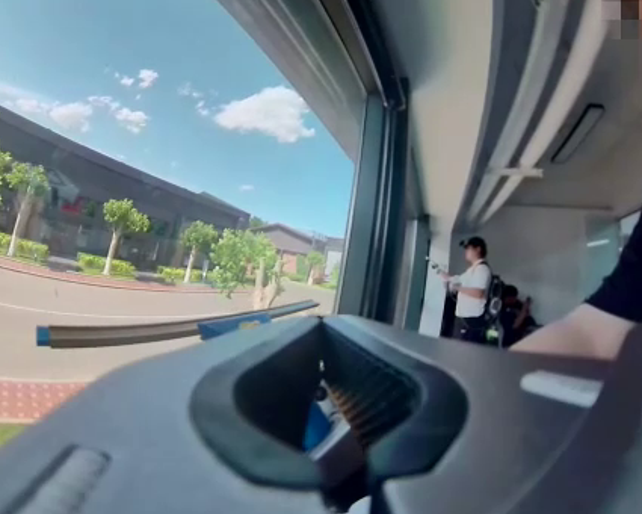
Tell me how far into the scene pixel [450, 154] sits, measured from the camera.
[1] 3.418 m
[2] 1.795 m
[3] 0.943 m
[3] 0.943 m
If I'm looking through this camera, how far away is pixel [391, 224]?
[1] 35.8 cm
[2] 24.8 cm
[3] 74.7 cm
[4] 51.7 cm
[4] 51.7 cm
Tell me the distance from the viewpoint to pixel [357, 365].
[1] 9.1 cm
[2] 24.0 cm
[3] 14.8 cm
[1] 9.1 cm
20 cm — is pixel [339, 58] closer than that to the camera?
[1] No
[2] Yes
[1] No
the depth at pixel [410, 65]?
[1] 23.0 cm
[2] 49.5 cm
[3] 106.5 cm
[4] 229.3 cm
[2] 49.5 cm
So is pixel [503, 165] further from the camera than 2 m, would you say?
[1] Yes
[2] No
[2] No
